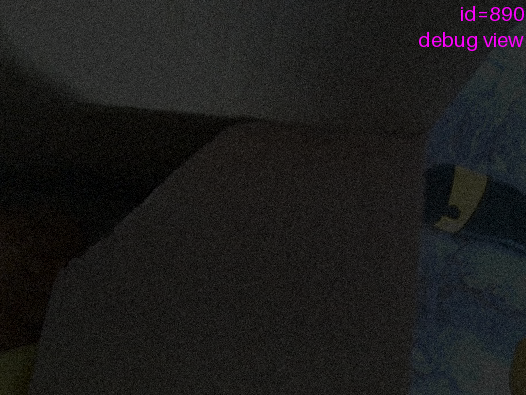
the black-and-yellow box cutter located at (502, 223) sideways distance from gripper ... right by 0.128 m
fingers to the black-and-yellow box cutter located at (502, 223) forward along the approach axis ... 0.162 m
